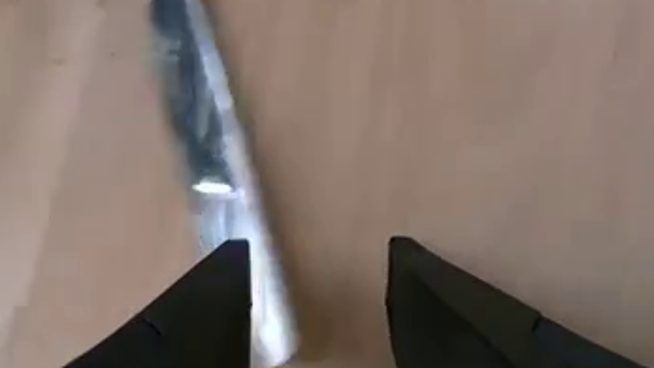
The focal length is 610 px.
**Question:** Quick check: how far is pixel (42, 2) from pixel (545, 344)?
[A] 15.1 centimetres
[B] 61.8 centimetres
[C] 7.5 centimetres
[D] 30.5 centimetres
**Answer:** [A] 15.1 centimetres

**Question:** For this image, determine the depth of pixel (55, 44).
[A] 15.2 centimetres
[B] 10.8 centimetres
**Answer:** [A] 15.2 centimetres

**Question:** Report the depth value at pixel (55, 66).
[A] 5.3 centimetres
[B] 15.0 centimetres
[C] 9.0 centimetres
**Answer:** [B] 15.0 centimetres

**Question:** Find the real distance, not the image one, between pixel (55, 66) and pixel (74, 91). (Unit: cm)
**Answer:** 1.2 centimetres

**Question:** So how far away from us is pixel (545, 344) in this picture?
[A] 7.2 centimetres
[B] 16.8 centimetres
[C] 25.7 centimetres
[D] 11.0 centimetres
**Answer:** [A] 7.2 centimetres

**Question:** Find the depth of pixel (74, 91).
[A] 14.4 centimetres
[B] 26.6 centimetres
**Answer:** [A] 14.4 centimetres

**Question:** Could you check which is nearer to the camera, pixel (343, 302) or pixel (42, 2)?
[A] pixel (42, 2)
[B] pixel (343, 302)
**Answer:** [B] pixel (343, 302)

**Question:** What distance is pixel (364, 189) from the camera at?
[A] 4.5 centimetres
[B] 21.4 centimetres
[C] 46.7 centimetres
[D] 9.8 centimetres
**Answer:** [D] 9.8 centimetres

